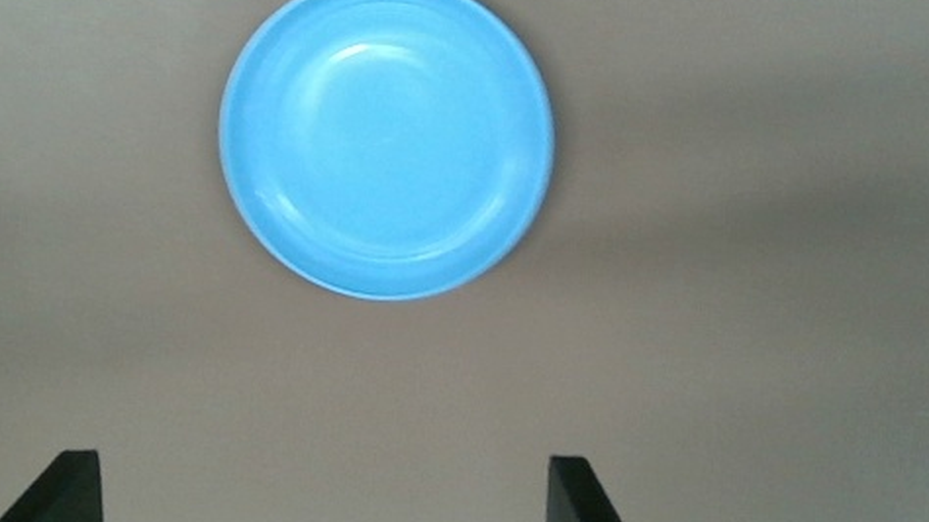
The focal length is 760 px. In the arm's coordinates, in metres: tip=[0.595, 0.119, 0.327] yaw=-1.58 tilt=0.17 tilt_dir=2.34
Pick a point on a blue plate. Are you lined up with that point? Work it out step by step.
Blue plate: at (387, 142)
Where the gripper would land: (420, 171)
Error right in the image ~ -0.021 m
Error up in the image ~ 0.018 m
Image right, in the arm's axes = (cos(yaw), sin(yaw)) = (cos(-1.58), sin(-1.58)) = (-0.009, -1.000)
Image up, in the arm's axes = (-sin(yaw), cos(yaw)) = (1.000, -0.009)
Move = error right * image right + error up * image up = -0.021 * (-0.009, -1.000) + 0.018 * (1.000, -0.009) = (0.018, 0.021) m
Goal = tip + move = (0.595, 0.119) + (0.018, 0.021) = (0.613, 0.140) m
Distance to move = sqrt(0.018**2 + 0.021**2) = 0.028 m
Lined up (within 0.02 m)? 0.028 >= 0.02, so no
